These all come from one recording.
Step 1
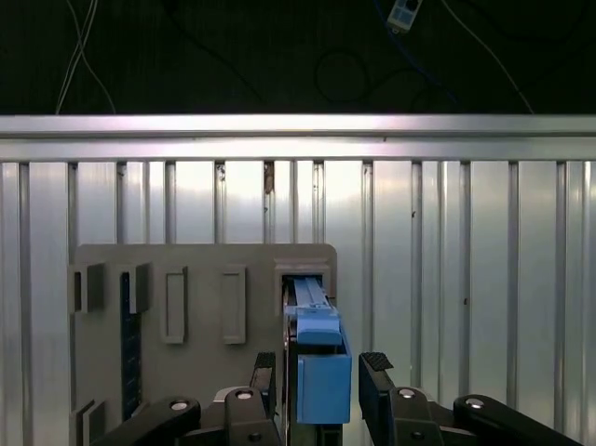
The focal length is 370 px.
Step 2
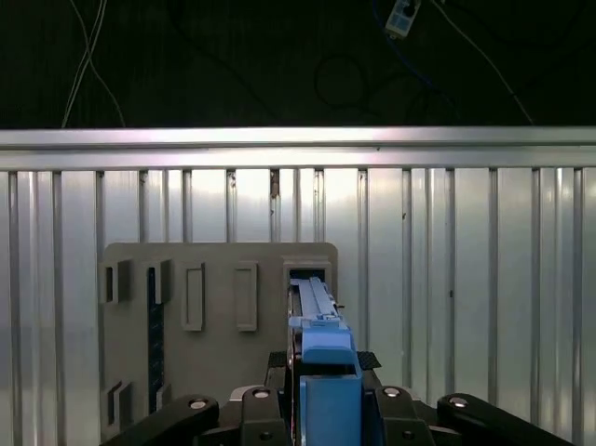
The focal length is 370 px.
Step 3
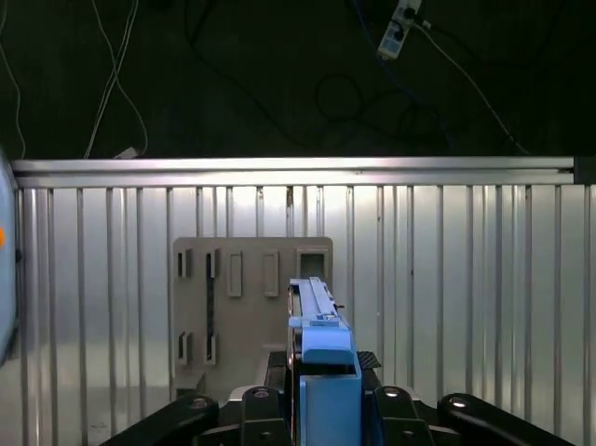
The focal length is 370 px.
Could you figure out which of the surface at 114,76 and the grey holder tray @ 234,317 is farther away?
surface at 114,76
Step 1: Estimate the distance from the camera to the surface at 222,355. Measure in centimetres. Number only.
29.0
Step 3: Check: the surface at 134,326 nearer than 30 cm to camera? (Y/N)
N
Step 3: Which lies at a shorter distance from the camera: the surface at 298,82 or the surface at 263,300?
surface at 263,300
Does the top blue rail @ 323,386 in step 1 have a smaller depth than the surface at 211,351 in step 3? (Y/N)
Y
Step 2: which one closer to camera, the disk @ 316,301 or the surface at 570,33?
disk @ 316,301
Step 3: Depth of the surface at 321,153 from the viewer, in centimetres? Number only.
133.3
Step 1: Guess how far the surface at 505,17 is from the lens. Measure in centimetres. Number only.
111.9
